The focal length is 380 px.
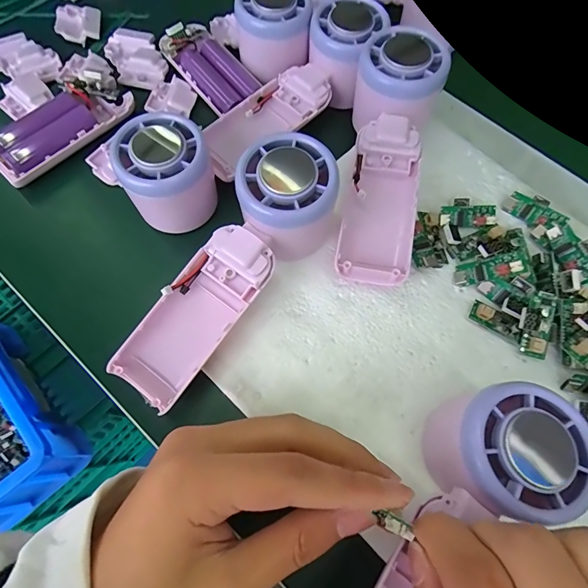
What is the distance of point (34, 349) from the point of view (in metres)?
0.551

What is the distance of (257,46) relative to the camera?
289 mm

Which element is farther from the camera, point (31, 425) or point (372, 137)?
point (31, 425)

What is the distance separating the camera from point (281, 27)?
27.2 centimetres

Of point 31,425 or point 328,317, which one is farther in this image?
point 31,425

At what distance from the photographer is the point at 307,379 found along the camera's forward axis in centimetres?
22.1

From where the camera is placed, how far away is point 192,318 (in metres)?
0.226

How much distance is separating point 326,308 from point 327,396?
0.175 feet

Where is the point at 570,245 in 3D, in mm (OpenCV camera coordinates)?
(173, -31, 240)

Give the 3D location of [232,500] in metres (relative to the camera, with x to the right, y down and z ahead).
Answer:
(-0.023, 0.077, 0.143)

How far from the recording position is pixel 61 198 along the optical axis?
280 millimetres

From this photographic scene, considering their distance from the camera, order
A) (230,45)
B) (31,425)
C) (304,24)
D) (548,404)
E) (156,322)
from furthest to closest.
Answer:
1. (31,425)
2. (230,45)
3. (304,24)
4. (156,322)
5. (548,404)

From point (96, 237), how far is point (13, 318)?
434mm

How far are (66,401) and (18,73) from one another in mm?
443

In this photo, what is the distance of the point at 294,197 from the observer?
0.200 m

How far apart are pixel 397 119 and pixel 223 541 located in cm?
24.7

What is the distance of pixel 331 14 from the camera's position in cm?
26.7

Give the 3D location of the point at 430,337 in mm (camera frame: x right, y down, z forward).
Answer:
(83, 26, 233)

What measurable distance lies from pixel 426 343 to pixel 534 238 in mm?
106

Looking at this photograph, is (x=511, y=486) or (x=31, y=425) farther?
(x=31, y=425)

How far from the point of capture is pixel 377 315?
0.236 metres

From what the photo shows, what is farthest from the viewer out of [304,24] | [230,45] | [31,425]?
[31,425]

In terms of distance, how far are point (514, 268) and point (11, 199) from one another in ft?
1.109
